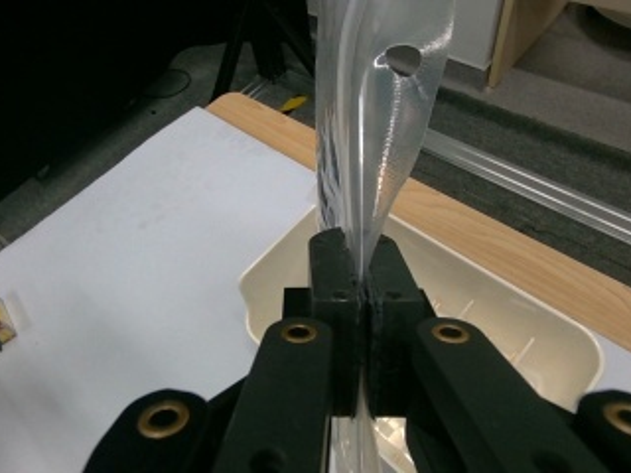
Measured in 3D, the distance from the spot at [598, 73] to the spot at [277, 347] is one hundred seventy centimetres.
Of the spot at [8, 235] and the spot at [277, 347], the one with the larger depth is the spot at [8, 235].
Comparing the spot at [133, 270] and the spot at [217, 87], the more distant object is the spot at [217, 87].
In camera coordinates, the spot at [598, 73] has a depth of one hundred thirty-eight centimetres.
The range from the camera to the spot at [42, 166] is one hundred forty-one centimetres.
The distance of the spot at [42, 166] from the spot at [133, 270] is about one hundred twenty-one centimetres.
